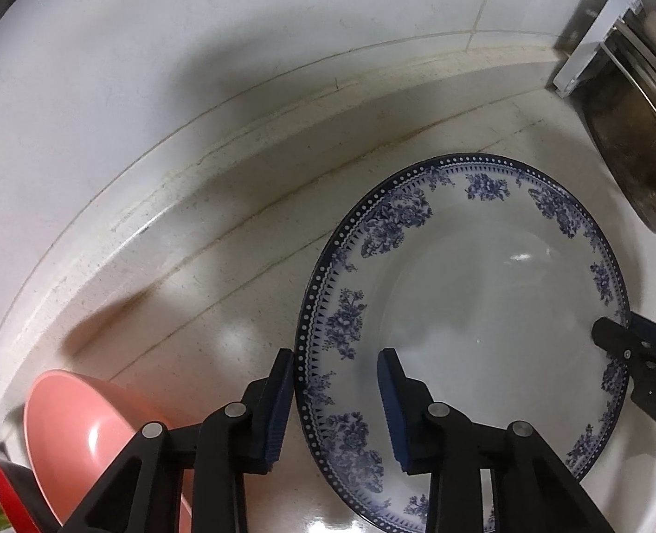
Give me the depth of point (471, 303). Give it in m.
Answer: Roughly 0.125 m.
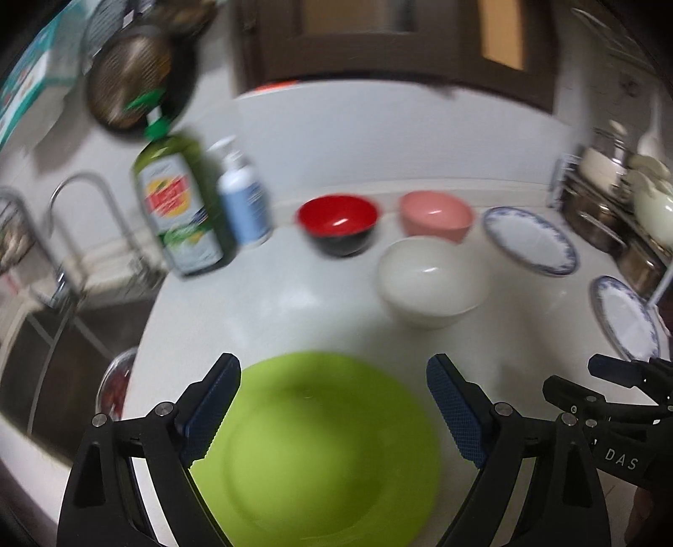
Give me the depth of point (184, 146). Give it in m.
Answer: Roughly 0.242 m.
